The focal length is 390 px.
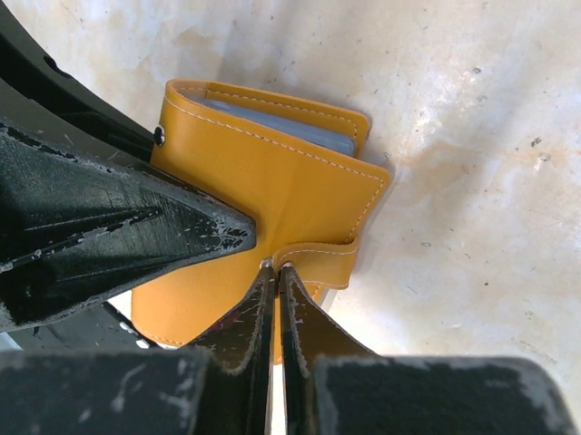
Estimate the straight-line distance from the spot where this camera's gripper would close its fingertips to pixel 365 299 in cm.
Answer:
4.1

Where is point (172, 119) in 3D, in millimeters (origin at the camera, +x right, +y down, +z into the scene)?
(-36, -30, 118)

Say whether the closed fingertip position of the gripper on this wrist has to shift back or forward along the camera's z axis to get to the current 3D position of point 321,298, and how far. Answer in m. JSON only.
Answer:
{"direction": "forward", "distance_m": 0.022}

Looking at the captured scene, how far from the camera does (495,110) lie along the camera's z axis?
0.12 meters

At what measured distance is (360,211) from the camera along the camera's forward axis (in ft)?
0.47

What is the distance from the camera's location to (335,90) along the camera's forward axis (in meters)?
0.14

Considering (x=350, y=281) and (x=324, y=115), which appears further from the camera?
(x=350, y=281)

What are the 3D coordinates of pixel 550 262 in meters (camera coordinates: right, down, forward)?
(0.084, 0.015, 0.126)

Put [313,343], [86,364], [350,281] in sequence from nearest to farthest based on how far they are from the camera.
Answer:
[86,364]
[313,343]
[350,281]

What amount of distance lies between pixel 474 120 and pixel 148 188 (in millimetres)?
104

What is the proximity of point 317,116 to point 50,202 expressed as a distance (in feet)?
0.29

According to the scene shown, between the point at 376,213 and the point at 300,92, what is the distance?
0.06 metres

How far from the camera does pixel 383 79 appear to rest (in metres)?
0.14

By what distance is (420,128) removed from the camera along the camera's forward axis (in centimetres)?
13.4

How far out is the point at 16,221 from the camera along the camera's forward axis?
11.0cm

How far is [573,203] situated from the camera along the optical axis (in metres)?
0.12

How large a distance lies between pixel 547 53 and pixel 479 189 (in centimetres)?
4.4

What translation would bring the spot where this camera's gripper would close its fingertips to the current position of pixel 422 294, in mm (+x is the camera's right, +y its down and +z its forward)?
(55, 9, 3)

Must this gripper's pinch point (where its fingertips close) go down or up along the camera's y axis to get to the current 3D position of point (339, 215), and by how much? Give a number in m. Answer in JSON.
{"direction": "up", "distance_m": 0.022}

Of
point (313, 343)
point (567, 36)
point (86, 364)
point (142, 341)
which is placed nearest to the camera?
point (86, 364)

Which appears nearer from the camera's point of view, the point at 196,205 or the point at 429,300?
the point at 196,205

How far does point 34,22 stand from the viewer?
0.22 metres

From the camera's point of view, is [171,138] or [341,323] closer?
[171,138]

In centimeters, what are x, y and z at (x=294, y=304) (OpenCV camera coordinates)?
(0.1, 2.3, 10.3)

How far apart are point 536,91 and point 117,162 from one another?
123 millimetres

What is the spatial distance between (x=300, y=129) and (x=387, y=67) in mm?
37

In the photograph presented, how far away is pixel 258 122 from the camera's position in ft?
0.42
